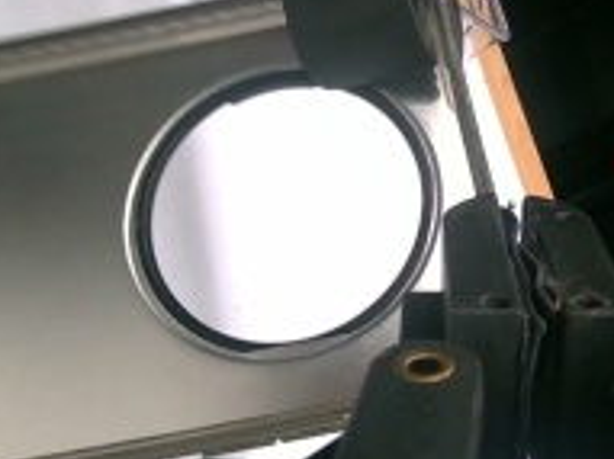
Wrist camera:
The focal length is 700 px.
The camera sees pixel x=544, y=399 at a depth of 2.9 in.
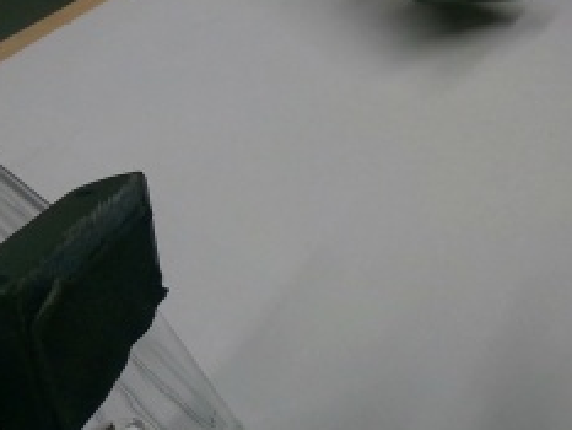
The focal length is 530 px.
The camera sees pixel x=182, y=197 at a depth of 10.3 in.
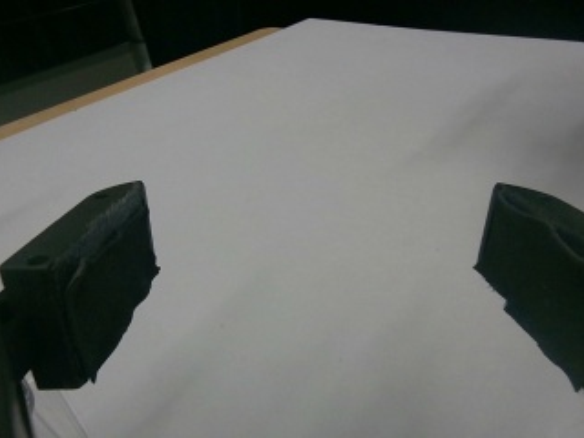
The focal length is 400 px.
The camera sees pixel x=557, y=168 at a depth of 10.5 in.
